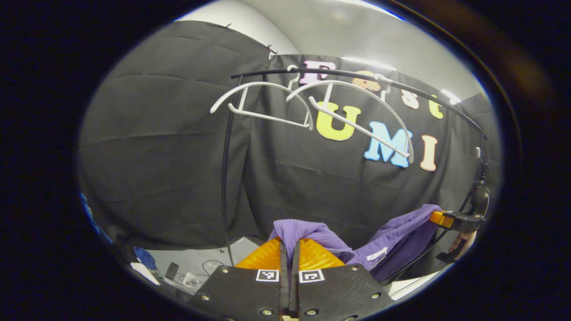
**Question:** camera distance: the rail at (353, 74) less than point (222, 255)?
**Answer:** yes

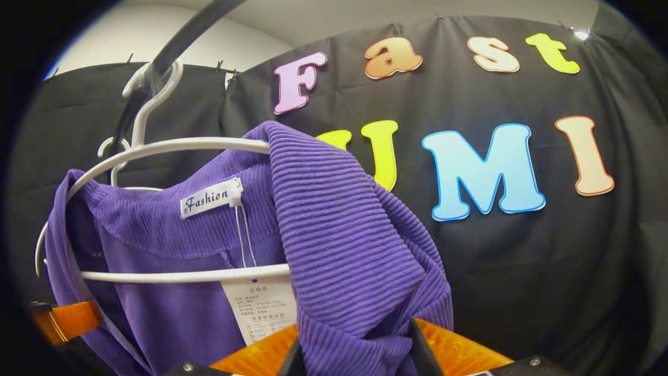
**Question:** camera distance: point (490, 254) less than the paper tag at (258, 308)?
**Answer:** no

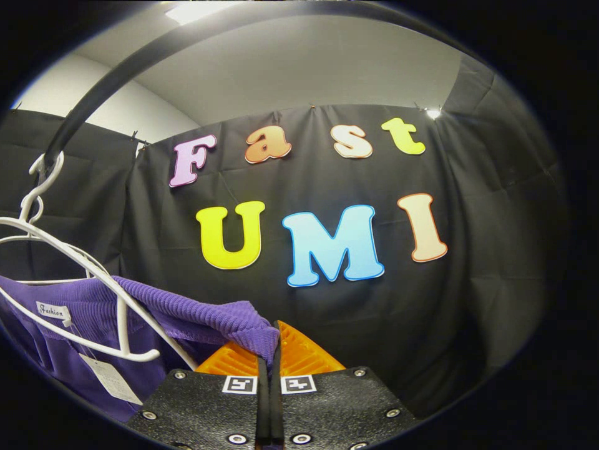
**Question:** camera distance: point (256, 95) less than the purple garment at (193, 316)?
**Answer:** no

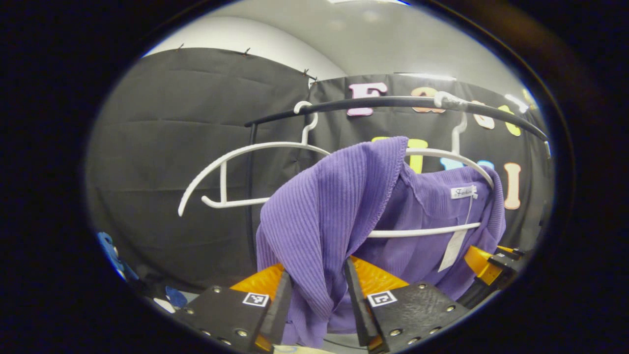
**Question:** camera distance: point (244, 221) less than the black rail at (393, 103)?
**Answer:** no

